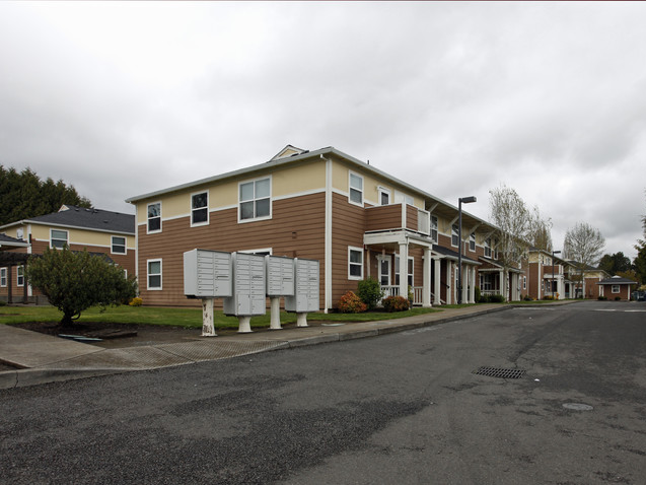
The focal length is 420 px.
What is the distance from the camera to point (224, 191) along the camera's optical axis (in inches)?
805

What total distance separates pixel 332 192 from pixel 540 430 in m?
13.0

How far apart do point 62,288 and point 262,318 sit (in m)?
6.27

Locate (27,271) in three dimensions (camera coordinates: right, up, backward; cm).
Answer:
(-697, -68, -997)

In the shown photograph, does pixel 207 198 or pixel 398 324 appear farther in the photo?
pixel 207 198

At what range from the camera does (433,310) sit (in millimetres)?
17813

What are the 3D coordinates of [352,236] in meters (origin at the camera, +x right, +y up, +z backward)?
(1.23, 0.23, -17.57)

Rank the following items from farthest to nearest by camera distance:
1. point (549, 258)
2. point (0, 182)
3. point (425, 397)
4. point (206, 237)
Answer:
point (549, 258) > point (0, 182) > point (206, 237) > point (425, 397)

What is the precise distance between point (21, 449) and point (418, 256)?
20.5 m

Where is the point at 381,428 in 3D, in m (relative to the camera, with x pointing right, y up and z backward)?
(0.58, -1.85, -4.20)

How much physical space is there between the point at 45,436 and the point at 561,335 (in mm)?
11562

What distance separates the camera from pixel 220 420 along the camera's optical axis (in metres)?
4.32

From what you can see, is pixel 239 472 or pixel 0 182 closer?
pixel 239 472

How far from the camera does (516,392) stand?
18.8 ft

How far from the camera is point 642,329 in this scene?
12.2 m

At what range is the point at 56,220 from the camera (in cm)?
3045

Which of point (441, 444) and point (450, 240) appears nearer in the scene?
point (441, 444)

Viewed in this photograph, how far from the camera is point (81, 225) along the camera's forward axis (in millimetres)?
31190

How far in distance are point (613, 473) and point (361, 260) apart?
14.9 m

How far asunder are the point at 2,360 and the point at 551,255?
4808 centimetres

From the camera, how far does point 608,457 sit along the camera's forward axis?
3586mm

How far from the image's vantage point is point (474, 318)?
16.6m

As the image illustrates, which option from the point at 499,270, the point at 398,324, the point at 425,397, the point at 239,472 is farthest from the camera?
the point at 499,270
